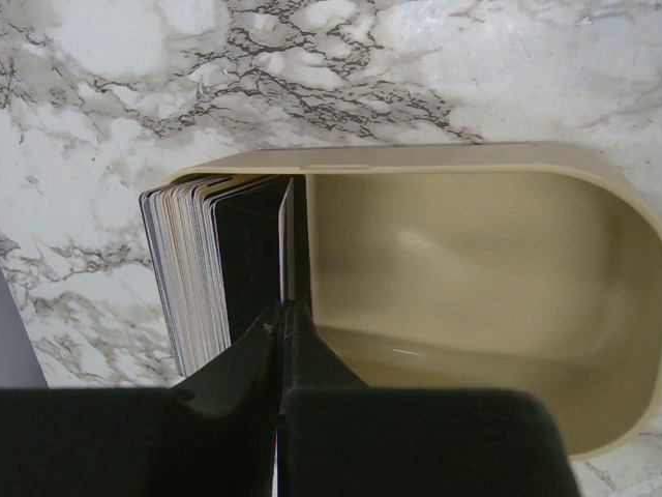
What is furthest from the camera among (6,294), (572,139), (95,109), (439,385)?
(6,294)

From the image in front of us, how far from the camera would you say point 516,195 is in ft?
0.542

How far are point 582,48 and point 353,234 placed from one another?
0.103 metres

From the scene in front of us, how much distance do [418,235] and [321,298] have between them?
5.8cm

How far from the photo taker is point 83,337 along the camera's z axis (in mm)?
333

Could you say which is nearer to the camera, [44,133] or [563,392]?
[563,392]

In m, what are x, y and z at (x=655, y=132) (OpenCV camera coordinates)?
(0.100, -0.036, 0.144)

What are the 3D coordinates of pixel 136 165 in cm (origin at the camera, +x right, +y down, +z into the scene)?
(-10.8, -4.6, 24.3)

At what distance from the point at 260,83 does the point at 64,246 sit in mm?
201

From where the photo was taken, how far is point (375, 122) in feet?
0.587

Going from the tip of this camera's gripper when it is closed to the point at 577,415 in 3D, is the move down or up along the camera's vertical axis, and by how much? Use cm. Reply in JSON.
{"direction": "down", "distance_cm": 4.1}

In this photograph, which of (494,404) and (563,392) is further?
(563,392)

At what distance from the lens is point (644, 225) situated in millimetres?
151

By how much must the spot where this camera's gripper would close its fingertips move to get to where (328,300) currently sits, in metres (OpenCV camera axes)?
(0.014, 0.004, 0.065)

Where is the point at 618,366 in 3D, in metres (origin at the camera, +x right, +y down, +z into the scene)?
(0.103, 0.042, 0.165)

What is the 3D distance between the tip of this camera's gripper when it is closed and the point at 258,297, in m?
0.021

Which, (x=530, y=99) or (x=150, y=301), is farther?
(x=150, y=301)

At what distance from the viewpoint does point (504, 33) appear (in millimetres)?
151

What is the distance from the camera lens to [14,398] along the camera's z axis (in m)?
0.032

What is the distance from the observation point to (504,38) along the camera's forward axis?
15.1cm

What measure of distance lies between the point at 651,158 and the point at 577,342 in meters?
0.071

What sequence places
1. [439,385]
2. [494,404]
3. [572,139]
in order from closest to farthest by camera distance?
1. [494,404]
2. [572,139]
3. [439,385]

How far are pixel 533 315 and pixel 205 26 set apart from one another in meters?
0.183

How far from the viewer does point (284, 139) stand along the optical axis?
199 millimetres

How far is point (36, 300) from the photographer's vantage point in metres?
0.345

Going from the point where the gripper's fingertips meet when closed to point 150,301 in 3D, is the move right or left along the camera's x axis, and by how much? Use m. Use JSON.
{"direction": "left", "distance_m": 0.100}

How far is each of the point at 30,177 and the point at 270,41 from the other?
0.685 ft
